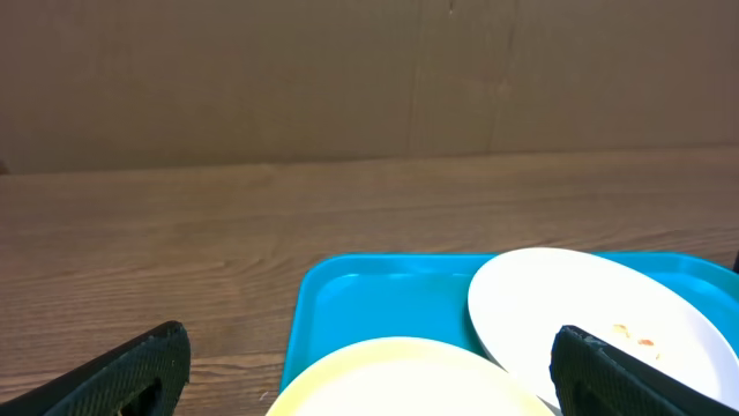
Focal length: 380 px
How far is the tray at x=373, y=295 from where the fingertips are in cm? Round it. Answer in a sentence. The gap between the jaw tips and the tray at x=373, y=295 is about 25 cm.
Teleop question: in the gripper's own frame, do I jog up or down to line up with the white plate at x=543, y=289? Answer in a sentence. In the gripper's own frame, pointing straight at the white plate at x=543, y=289 requires the gripper to move down.
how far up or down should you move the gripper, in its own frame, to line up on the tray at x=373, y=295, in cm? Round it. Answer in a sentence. For the arm to point straight at the tray at x=373, y=295, its up/down shift in the gripper frame is 15 cm down.
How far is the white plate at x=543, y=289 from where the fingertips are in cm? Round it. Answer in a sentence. The gap between the jaw tips and the white plate at x=543, y=289 is about 29 cm.
